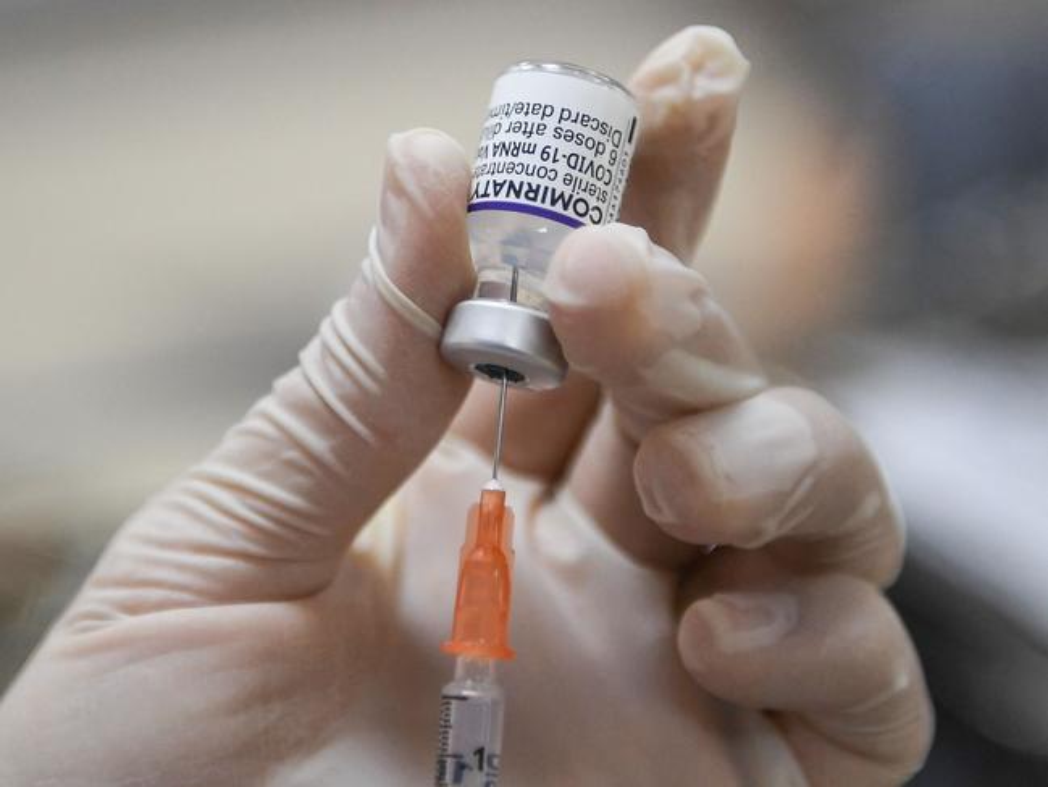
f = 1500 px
(1) So how far away from us is the needle @ (x=503, y=393) in this picture, in centimetres? Number only.
Solution: 15.4
(2) So how far away from us is the orange needle hub @ (x=485, y=580) in this picture, in centimetres? Number only.
Solution: 14.6
(3) So how far away from us is the vial label @ (x=554, y=149) in this picture, in centimetres? Number only.
Solution: 14.4
(4) So how far away from us is the spot at (x=120, y=622) in this picture, in centimetres? Number only.
Solution: 16.0
(5) So how far away from us is the spot at (x=591, y=285) in this picture, in centimetres? Number only.
Solution: 13.7
(6) So how far away from us is the spot at (x=622, y=574) in this picture, in centimetres? Number only.
Solution: 18.2
(7) What distance is the spot at (x=525, y=606) from the camera at, in centimetres? Number only.
Solution: 17.7
(8) Tell me how far it is between the needle @ (x=503, y=393) and the spot at (x=622, y=574). Measure in centimetres. Number only.
Solution: 3.9
